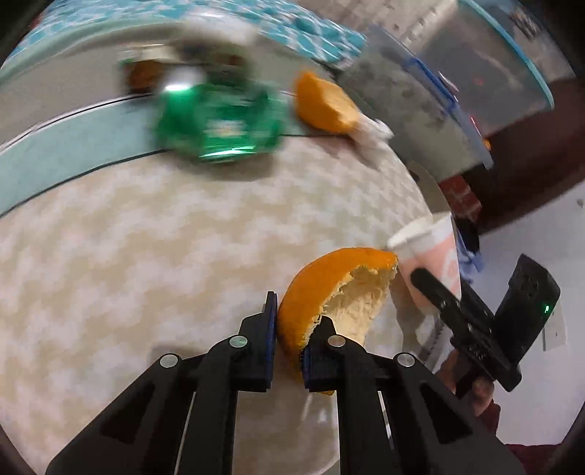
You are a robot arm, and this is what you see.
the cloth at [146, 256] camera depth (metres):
0.113
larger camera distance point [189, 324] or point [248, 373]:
point [189, 324]
